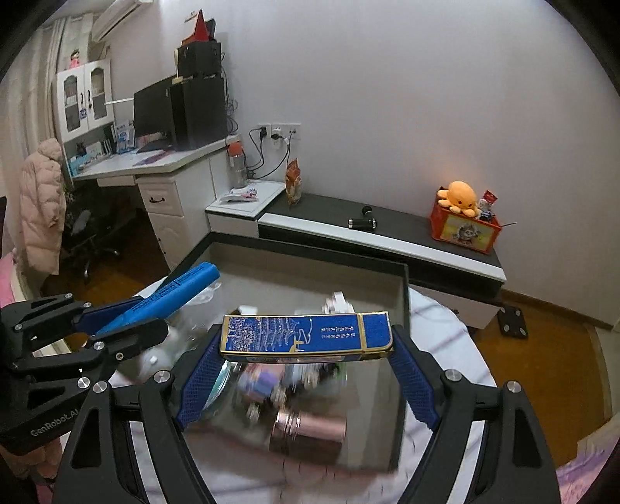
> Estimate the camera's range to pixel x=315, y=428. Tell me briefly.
About 149 mm from the camera.
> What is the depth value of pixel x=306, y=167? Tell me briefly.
Approximately 1193 mm.
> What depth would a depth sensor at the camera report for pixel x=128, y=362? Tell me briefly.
The camera is 176 mm from pixel x=128, y=362.
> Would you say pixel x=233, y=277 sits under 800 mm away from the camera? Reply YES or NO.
YES.
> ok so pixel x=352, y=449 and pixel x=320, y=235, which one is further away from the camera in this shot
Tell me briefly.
Pixel x=320, y=235 is the more distant one.
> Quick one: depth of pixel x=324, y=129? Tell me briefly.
Looks like 1038 mm.
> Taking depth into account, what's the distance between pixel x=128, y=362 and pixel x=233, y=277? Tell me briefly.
About 192 mm.
